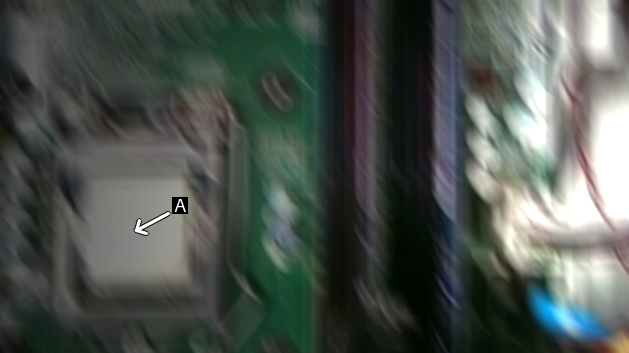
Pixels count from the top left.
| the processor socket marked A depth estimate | 19 cm |
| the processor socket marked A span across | 3 cm |
